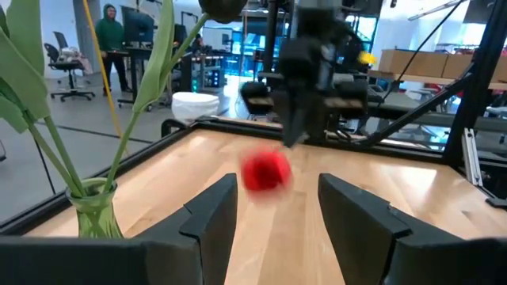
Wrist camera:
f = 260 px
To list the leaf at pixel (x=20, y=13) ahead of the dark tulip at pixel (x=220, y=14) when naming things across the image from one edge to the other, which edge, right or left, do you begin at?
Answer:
Left
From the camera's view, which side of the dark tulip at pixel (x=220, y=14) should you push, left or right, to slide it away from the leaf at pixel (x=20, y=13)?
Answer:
Left
